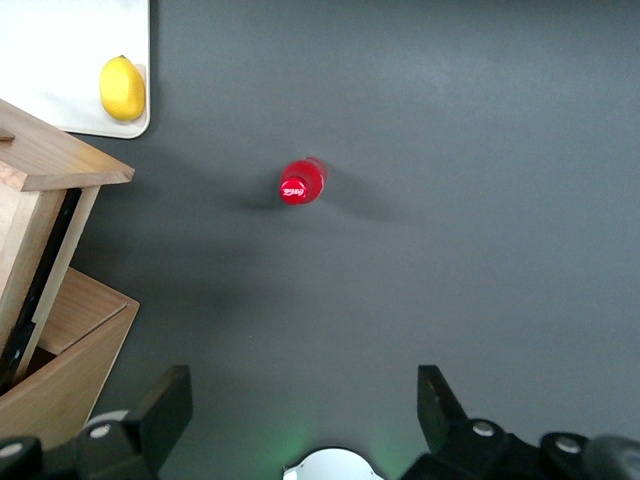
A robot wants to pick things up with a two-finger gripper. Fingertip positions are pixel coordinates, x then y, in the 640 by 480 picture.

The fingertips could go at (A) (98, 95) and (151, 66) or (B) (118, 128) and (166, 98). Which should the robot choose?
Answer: A

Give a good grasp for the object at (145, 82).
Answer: [[97, 78], [157, 83]]

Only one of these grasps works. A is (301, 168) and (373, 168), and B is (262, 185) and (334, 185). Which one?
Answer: B

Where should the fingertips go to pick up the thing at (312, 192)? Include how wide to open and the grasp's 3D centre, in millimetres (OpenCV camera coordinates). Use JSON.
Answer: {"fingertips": [[280, 168], [321, 202]], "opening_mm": 57, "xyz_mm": [-25, -59, 415]}

